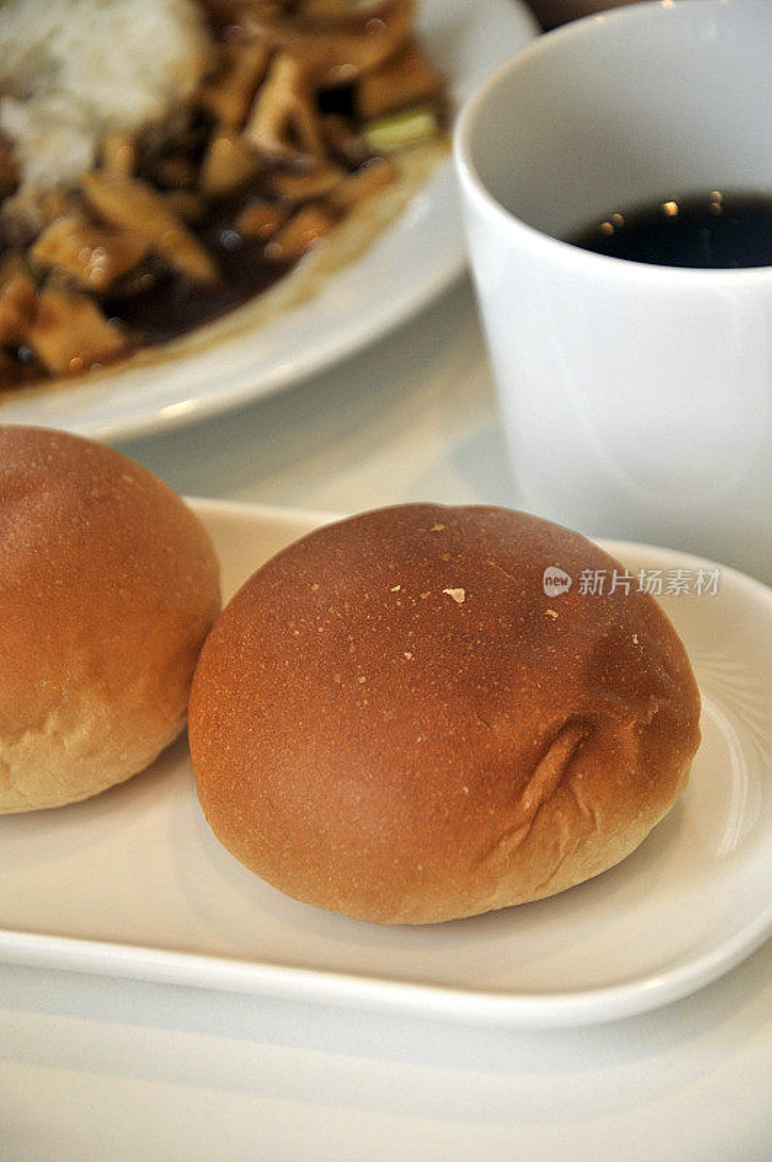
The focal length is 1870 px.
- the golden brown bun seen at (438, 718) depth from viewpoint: 12.6 inches
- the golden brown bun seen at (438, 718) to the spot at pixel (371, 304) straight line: 6.2 inches
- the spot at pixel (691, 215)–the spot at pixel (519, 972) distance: 6.8 inches
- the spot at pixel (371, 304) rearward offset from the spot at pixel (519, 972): 5.1 inches
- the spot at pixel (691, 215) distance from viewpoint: 15.8 inches
